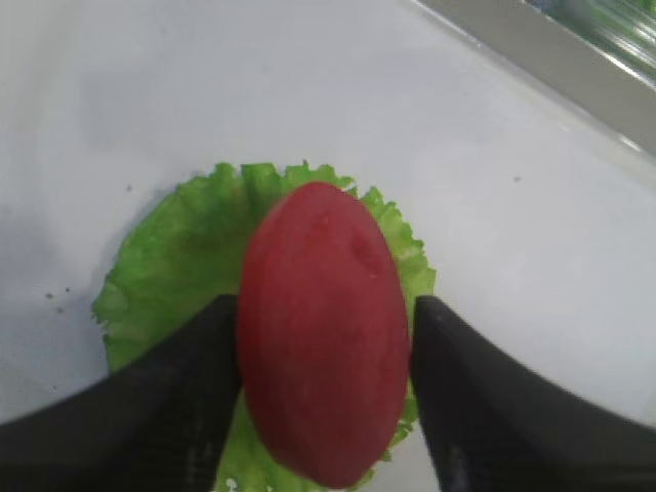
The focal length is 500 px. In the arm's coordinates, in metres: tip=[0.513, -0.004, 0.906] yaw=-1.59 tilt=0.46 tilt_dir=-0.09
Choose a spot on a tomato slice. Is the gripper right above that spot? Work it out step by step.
Tomato slice: pixel (323, 328)
Spot straight below the gripper: (329, 333)
Gap right in the image: about -0.001 m
Gap up in the image: about 0.002 m
Image right, in the arm's axes = (cos(yaw), sin(yaw)) = (cos(-1.59), sin(-1.59)) = (-0.019, -1.000)
Image up, in the arm's axes = (-sin(yaw), cos(yaw)) = (1.000, -0.019)
Move = gap right * image right + gap up * image up = -0.001 * (-0.019, -1.000) + 0.002 * (1.000, -0.019) = (0.002, 0.001) m
Goal = tip + move = (0.513, -0.004) + (0.002, 0.001) = (0.515, -0.003) m
Length of the move = sqrt(0.002^2 + 0.001^2) = 0.002 m
Lined up (within 0.02 m)? 0.002 < 0.02, so yes
